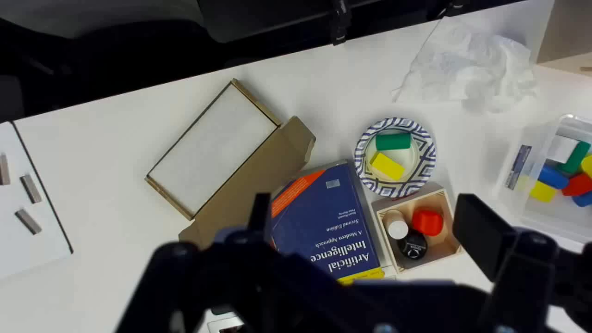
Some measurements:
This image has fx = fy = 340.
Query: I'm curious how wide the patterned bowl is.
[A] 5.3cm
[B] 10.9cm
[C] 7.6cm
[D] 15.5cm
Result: D
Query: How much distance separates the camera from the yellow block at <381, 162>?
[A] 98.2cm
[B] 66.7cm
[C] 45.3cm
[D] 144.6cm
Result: B
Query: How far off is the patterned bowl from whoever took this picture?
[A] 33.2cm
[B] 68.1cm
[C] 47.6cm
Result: B
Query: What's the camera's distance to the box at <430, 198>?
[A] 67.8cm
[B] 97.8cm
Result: A
